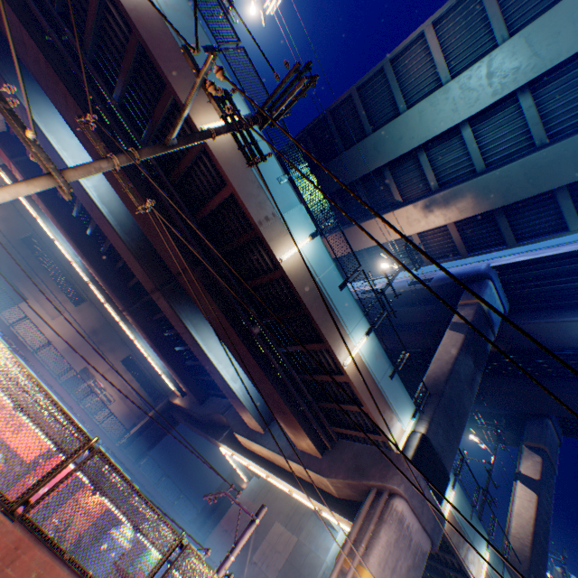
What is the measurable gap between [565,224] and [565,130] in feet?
16.9

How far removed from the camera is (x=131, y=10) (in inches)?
346

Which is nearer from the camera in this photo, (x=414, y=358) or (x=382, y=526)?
(x=382, y=526)

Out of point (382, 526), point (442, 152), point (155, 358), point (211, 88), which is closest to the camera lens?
point (211, 88)

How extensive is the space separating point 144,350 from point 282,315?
24734 mm

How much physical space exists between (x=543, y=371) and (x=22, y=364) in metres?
32.2

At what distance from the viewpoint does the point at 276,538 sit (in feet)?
76.5

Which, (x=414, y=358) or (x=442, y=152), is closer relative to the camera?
(x=442, y=152)

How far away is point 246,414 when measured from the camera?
19516 millimetres

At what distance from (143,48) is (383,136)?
1474 cm

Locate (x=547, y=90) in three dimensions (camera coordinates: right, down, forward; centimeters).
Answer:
(1307, -1002, 1460)

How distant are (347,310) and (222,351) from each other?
9.23 metres

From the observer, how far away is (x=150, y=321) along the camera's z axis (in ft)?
85.8

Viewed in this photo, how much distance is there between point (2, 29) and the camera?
36.4ft

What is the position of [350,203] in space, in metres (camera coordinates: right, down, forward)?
(5.37, -7.41, 25.09)

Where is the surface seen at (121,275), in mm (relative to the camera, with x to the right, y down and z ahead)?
(-14673, -1147, 25312)

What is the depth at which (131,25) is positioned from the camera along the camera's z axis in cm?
888

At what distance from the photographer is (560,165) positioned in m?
14.6

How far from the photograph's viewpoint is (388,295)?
1059 inches

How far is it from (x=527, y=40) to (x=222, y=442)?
3017 cm

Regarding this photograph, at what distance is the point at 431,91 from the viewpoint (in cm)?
1753

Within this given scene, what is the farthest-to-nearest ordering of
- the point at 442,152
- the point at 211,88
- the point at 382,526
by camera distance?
the point at 442,152 > the point at 382,526 > the point at 211,88
